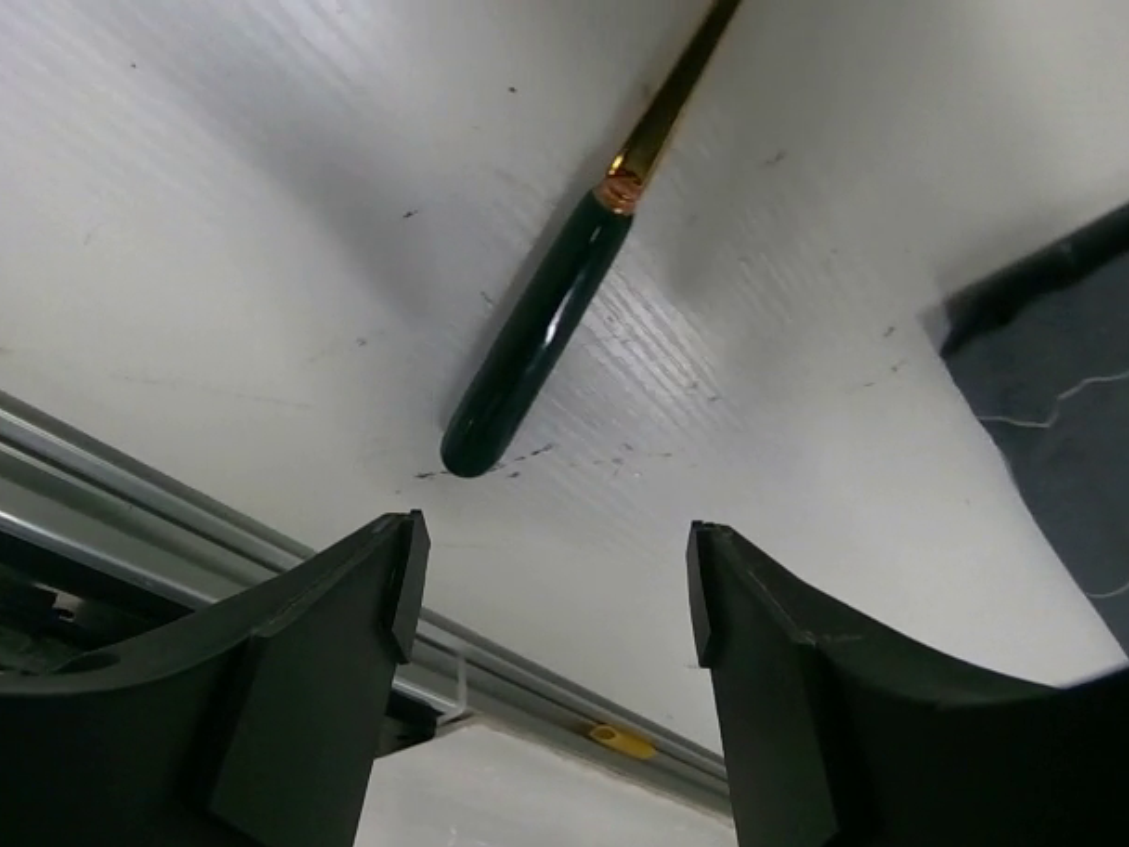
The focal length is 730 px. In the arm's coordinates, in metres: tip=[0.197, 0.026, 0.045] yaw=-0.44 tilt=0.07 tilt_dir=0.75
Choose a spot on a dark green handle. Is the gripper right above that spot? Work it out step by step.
Dark green handle: at (546, 335)
Going straight down, the gripper lands at: (553, 397)
Error right in the picture ≈ -0.001 m
Error up in the picture ≈ 0.025 m
Picture right, in the arm's axes = (cos(yaw), sin(yaw)) = (cos(-0.44), sin(-0.44)) = (0.905, -0.426)
Picture up, in the arm's axes = (-sin(yaw), cos(yaw)) = (0.426, 0.905)
Move = error right · picture right + error up · picture up = -0.001 · (0.905, -0.426) + 0.025 · (0.426, 0.905) = (0.010, 0.023) m
Target = tip + move = (0.197, 0.026) + (0.010, 0.023) = (0.207, 0.049) m
Length of the move = √(0.010² + 0.023²) = 0.025 m
Lined up (within 0.02 m)? 0.025 ≥ 0.02, so no
